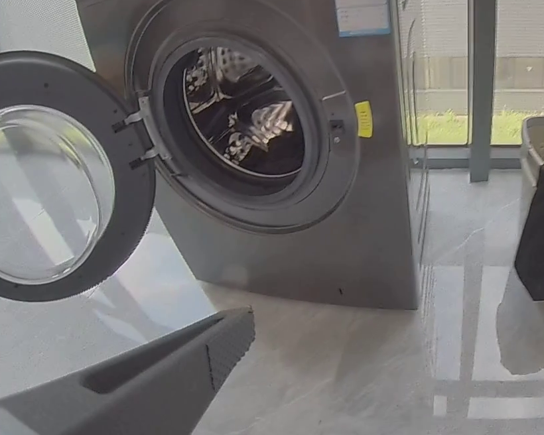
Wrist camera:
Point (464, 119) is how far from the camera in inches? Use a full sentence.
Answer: The depth of point (464, 119) is 39.0 inches.
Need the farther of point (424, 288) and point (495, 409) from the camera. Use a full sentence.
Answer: Comparing how far point (424, 288) and point (495, 409) are from the camera, the farther is point (424, 288).
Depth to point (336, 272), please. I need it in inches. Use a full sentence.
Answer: Point (336, 272) lies at roughly 28.6 inches from the camera.
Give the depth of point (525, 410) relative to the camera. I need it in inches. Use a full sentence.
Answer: The z-distance from the camera to point (525, 410) is 19.4 inches.
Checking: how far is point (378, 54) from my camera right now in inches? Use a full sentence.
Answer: The image puts point (378, 54) at a depth of 15.4 inches.
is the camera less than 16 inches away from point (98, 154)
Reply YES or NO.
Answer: NO
